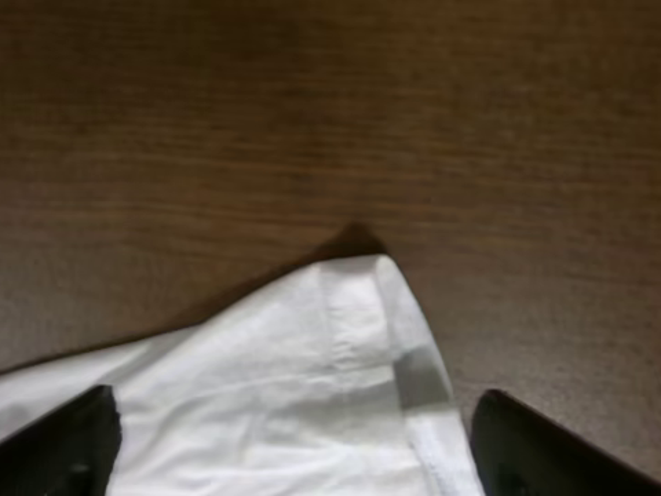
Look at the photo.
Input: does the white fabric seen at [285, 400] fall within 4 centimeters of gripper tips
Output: No
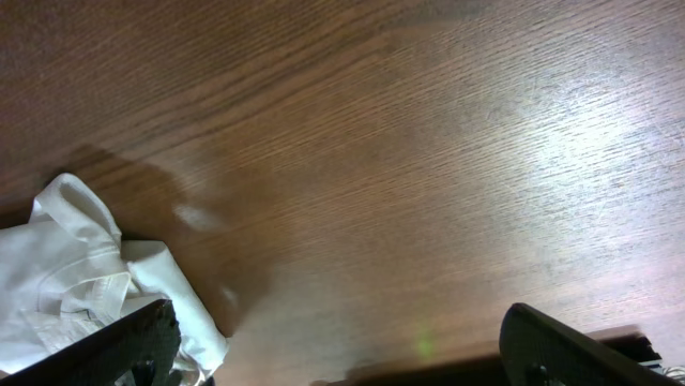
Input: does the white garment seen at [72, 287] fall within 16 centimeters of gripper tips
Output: No
